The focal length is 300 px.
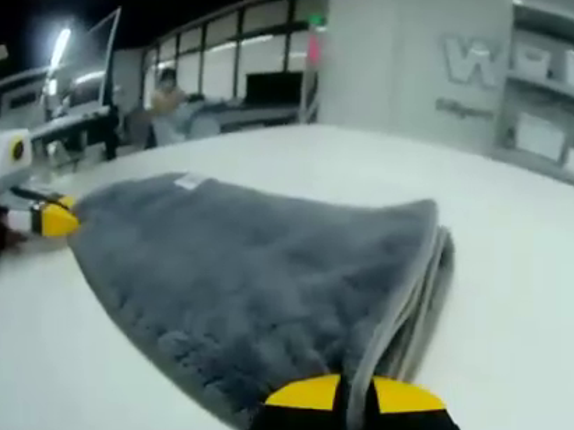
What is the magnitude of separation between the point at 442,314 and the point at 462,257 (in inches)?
3.54

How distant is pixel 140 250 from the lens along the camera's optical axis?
20.1cm

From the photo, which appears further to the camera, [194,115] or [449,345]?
[194,115]

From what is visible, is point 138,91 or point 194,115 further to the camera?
point 138,91

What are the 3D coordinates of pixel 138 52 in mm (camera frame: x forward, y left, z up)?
(4884, 3206, 3325)

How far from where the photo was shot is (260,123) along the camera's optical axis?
258.1 centimetres

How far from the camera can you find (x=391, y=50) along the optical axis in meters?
2.26

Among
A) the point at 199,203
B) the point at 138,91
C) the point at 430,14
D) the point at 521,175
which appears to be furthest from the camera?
the point at 138,91

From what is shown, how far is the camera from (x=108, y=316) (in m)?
0.17

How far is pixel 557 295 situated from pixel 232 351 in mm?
251

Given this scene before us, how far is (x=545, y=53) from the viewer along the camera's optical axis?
120.3 cm

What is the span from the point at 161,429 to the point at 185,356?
1.50 inches

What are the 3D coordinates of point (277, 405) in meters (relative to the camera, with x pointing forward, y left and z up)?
(0.077, 0.006, -0.057)

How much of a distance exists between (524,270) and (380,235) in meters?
0.16

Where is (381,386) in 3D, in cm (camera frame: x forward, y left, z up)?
(8.6, -3.1, -5.9)

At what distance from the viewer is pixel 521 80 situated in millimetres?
1379

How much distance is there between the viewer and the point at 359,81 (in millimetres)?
2529

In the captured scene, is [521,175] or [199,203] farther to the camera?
[521,175]

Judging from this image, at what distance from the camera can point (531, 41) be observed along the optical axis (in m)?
1.47

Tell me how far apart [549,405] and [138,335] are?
0.23m

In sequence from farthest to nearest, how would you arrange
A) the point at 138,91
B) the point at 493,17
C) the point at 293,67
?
the point at 138,91 > the point at 293,67 > the point at 493,17

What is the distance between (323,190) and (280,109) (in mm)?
2494

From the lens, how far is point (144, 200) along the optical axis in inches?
10.99
